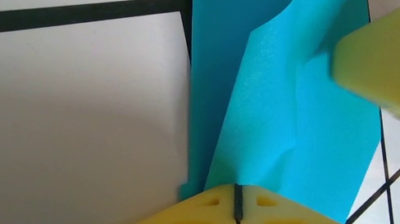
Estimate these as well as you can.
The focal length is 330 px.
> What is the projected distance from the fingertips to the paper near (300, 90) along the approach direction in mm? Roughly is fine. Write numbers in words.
thirty-one millimetres
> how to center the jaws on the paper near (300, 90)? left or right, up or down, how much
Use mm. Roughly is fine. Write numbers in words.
twenty-two millimetres to the right; twenty millimetres up
